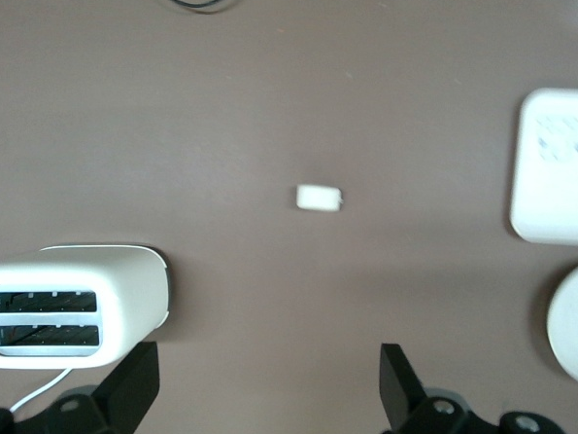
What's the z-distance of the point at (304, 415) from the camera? 60.6 centimetres
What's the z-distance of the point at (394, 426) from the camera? 12.6 centimetres
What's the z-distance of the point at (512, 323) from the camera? 58.2 centimetres
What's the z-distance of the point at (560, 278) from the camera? 57.6 centimetres
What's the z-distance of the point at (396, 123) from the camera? 57.0 centimetres
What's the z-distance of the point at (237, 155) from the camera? 58.4 centimetres
